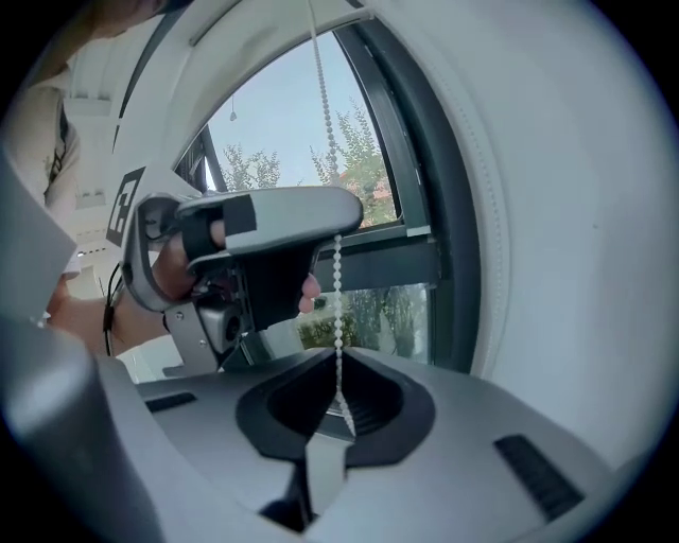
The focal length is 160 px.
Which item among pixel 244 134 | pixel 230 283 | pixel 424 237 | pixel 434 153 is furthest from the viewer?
pixel 244 134

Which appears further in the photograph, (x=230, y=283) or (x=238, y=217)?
(x=230, y=283)

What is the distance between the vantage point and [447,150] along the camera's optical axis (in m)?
0.136

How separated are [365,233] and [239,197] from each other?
0.177 m

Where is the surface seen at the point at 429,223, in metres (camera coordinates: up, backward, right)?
(0.059, -0.194, 0.121)

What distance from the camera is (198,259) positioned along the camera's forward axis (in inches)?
3.68

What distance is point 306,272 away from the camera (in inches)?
5.05

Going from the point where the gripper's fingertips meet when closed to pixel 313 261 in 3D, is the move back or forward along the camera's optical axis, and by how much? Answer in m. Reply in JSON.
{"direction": "forward", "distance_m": 0.022}

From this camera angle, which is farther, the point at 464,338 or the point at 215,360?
the point at 464,338

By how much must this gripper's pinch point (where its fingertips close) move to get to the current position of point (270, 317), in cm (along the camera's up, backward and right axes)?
(0.7, -2.8, -5.6)

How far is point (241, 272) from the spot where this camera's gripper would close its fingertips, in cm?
9.2

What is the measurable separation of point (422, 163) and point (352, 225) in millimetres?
170

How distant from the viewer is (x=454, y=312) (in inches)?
6.67

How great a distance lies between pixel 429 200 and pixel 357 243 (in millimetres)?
120

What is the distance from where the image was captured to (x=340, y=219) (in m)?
0.101

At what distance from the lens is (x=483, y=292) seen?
147 millimetres

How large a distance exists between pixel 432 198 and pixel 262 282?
222mm

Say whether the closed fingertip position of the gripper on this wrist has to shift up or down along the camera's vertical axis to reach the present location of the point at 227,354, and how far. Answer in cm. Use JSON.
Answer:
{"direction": "down", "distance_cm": 2.1}

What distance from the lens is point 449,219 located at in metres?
0.153

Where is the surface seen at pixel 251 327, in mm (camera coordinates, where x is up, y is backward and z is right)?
(-55, -131, -80)

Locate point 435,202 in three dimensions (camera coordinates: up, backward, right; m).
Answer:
(0.082, -0.177, 0.122)

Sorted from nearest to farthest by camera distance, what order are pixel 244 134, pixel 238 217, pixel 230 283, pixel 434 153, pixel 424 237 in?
pixel 238 217 < pixel 230 283 < pixel 434 153 < pixel 424 237 < pixel 244 134

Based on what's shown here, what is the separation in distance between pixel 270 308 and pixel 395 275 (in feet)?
0.611

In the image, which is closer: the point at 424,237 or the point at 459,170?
the point at 459,170

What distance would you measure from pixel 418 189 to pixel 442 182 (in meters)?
0.044

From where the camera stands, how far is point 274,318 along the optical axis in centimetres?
13.5

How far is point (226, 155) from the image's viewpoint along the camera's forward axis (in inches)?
19.61
